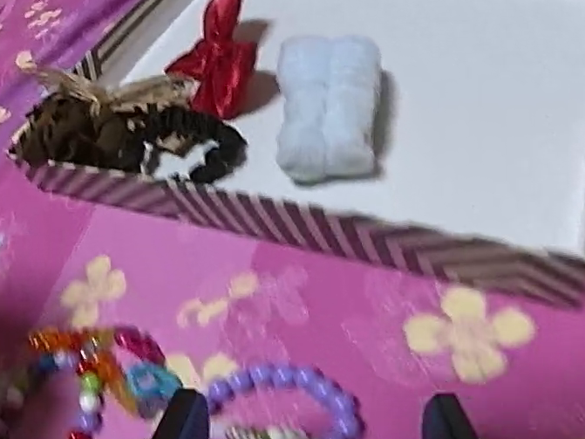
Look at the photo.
If someone who confuses left with right were asked to point at the object on the left here, which would they point at, the red bow at (215, 54) or the white fluffy scrunchie at (329, 106)? the white fluffy scrunchie
Explaining to a person looking back at the camera: is the black scrunchie at (204, 151) on their left or right relative to the white fluffy scrunchie at (329, 106)? right
